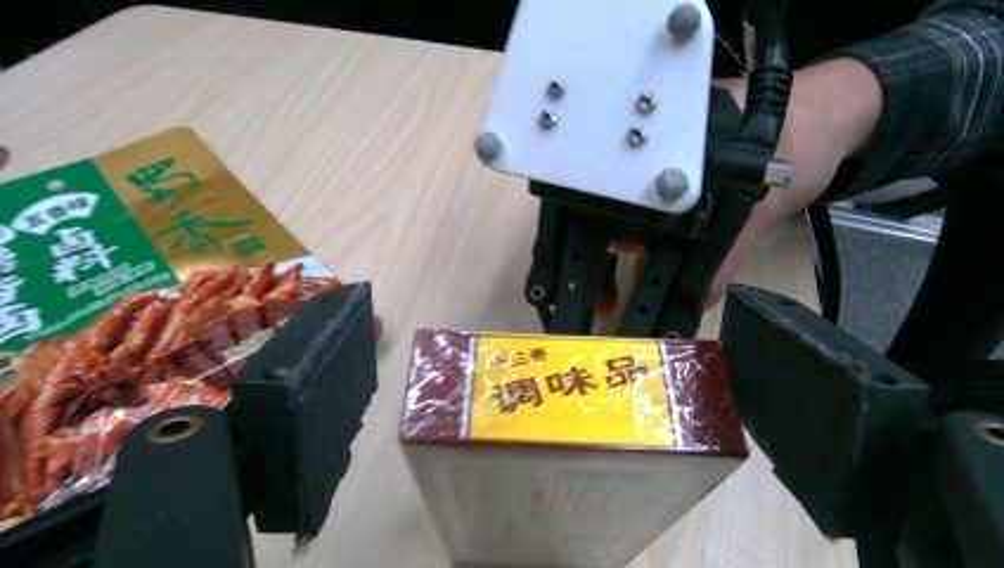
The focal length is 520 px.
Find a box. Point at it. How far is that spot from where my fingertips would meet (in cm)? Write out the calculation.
Where the fingertips would meet: pixel (545, 318), depth: about 11.4 cm
Box: pixel (574, 439), depth: about 9.1 cm
Ahead = object depth - fingertip depth = 9.1 - 11.4 = -2.3 cm
Right of the fingertips: about 0.3 cm
Down from the fingertips: about 2.0 cm
Distance = sqrt(ahead^2 + right^2 + down^2) = sqrt((-2.3)^2 + 0.3^2 + 2.0^2) = 3.1 cm
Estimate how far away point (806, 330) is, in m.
0.079
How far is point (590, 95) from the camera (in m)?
0.136
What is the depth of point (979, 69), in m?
0.219
